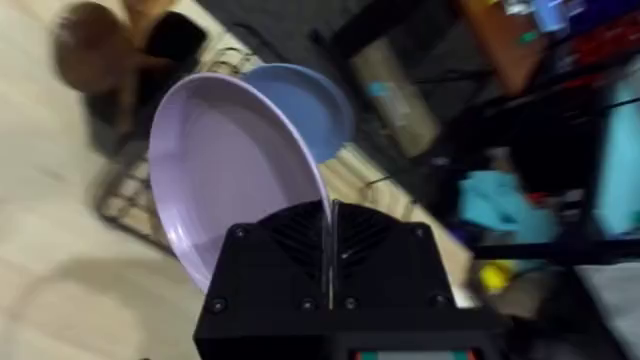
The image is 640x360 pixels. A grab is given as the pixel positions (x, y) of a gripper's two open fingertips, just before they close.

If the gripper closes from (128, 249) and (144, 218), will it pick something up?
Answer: Yes

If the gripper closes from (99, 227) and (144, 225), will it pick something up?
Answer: No

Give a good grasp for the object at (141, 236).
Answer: [[132, 245], [146, 224]]

